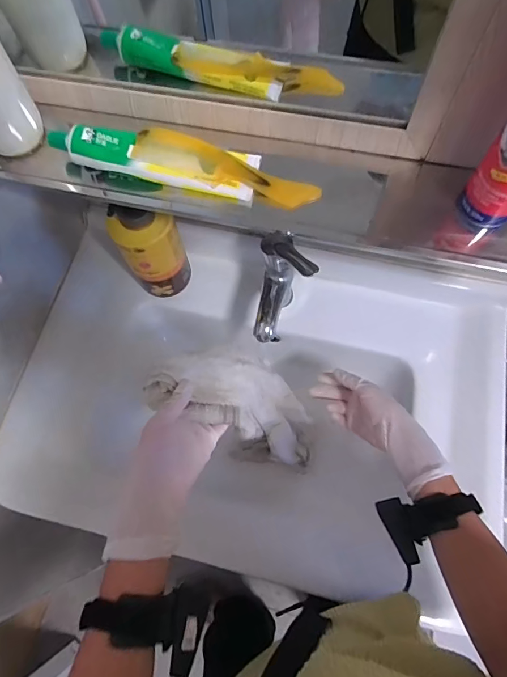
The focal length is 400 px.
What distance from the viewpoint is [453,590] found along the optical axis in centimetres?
41.7

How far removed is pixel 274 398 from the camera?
1.734 feet

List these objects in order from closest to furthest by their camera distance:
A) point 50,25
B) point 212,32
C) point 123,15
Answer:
point 50,25 < point 123,15 < point 212,32

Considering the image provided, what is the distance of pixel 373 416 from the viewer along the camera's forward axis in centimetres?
51.4

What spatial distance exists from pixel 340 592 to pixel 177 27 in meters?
1.135

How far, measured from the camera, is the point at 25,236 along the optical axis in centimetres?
56.2

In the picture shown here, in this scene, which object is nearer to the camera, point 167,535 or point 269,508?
point 167,535

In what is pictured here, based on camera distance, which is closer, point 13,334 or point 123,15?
point 13,334

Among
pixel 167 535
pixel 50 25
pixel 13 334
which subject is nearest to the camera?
pixel 167 535

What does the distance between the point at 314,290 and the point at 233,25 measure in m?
1.533

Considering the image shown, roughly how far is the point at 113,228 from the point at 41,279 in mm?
166

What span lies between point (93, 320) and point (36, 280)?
10.1 centimetres

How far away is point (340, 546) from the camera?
63.2cm

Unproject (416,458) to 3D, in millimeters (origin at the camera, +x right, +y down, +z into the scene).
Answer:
(186, 138, 466)

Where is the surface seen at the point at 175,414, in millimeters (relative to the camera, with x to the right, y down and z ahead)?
(-82, 80, 428)

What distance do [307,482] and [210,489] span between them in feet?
0.524

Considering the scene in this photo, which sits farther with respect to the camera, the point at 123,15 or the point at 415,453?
the point at 123,15

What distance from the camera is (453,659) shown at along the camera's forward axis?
1.223ft

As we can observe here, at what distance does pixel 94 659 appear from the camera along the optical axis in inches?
12.62

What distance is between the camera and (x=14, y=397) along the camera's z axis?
23.28 inches

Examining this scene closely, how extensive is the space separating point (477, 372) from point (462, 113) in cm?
38.3

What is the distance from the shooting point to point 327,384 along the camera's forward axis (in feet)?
1.962

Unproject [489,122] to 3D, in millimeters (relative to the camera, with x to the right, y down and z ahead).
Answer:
(205, -188, 349)
